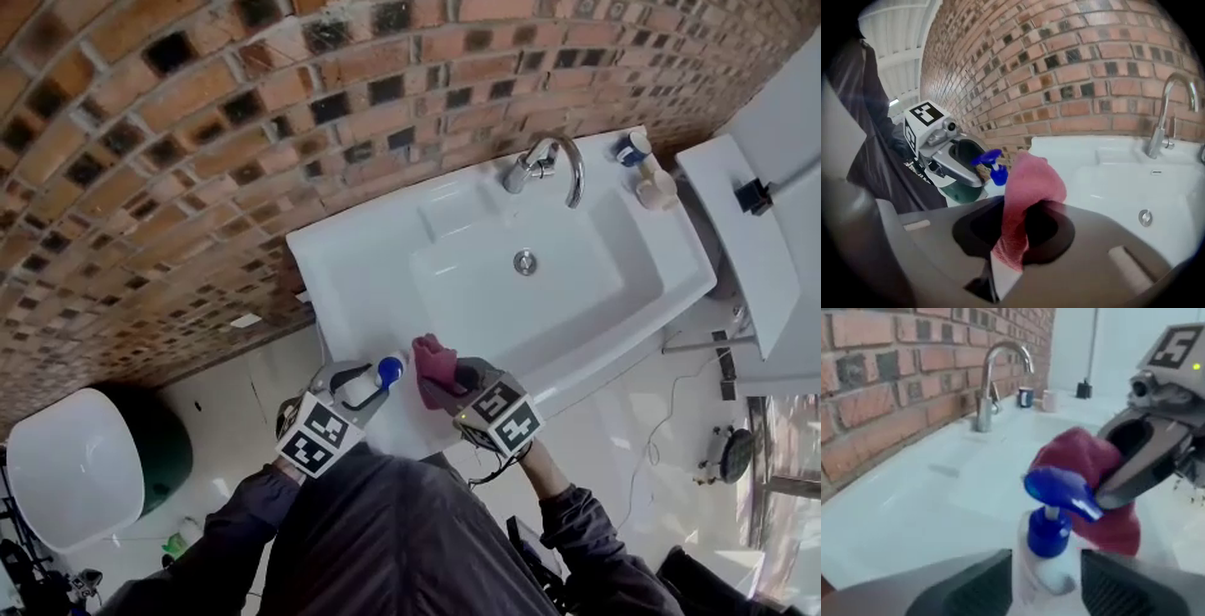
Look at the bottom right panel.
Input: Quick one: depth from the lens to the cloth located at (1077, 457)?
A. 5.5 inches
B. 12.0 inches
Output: A.
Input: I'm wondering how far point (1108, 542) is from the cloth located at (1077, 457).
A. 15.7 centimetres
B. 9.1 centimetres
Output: B.
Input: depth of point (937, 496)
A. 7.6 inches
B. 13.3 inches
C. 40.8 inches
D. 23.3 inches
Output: B.
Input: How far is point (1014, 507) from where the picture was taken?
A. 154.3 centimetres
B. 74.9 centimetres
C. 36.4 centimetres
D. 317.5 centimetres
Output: C.
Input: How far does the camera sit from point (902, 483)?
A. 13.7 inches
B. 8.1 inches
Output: A.
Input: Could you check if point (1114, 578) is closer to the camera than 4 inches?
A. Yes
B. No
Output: A.
